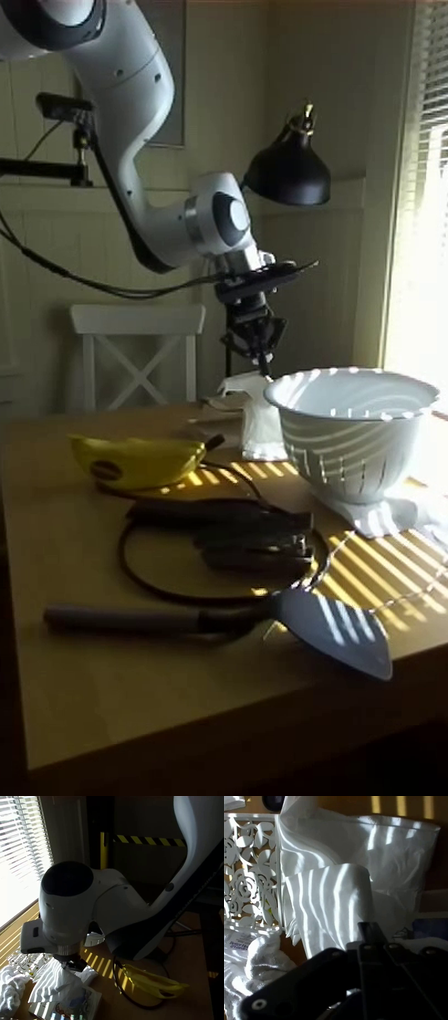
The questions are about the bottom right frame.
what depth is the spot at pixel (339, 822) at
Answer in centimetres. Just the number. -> 28
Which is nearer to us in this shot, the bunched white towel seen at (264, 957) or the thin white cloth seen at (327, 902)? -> thin white cloth
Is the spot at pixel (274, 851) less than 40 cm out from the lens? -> Yes
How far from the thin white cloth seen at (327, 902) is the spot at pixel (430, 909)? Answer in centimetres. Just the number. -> 14
